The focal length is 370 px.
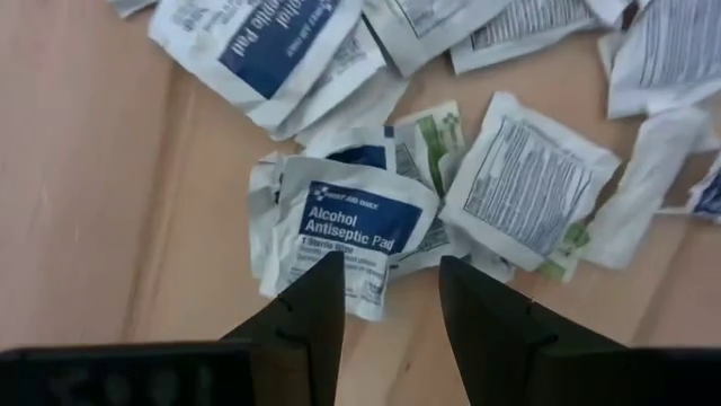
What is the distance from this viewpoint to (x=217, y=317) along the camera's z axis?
0.13 m

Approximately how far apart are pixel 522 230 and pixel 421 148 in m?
0.04

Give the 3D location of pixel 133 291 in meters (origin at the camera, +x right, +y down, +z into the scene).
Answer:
(-0.079, 0.029, 0.124)

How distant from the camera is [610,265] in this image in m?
0.13

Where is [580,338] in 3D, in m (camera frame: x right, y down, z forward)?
(0.036, 0.022, 0.060)

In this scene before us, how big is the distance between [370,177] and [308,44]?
43 millimetres

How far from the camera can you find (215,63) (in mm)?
102

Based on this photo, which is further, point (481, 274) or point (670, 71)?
point (670, 71)

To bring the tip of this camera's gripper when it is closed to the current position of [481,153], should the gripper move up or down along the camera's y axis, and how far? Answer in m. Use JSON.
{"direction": "up", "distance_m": 0.036}

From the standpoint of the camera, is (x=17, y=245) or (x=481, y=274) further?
(x=17, y=245)

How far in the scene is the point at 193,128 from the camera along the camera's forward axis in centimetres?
11.5

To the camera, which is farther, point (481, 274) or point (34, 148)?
point (34, 148)

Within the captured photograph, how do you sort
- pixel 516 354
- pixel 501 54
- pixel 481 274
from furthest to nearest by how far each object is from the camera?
pixel 501 54 → pixel 481 274 → pixel 516 354

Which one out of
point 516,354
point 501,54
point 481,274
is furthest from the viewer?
point 501,54

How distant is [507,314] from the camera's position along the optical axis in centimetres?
7.0

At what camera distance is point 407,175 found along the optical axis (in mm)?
118

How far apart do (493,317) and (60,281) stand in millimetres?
137

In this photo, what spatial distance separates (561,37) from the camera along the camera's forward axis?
11.2 cm

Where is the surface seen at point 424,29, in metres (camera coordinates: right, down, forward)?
(0.018, -0.051, 0.105)

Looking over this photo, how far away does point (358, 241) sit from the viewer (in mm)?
117

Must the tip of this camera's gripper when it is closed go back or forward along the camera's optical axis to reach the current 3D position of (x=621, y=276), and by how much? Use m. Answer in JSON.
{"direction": "forward", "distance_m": 0.029}

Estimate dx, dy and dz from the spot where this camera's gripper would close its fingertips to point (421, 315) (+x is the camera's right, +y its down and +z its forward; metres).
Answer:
(0.011, 0.021, 0.025)

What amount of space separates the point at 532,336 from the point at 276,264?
79mm

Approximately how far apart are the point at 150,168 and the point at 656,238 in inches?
7.08

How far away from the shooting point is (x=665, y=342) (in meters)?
0.15

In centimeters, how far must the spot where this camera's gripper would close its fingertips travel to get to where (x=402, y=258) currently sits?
1.2

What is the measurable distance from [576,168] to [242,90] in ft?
0.35
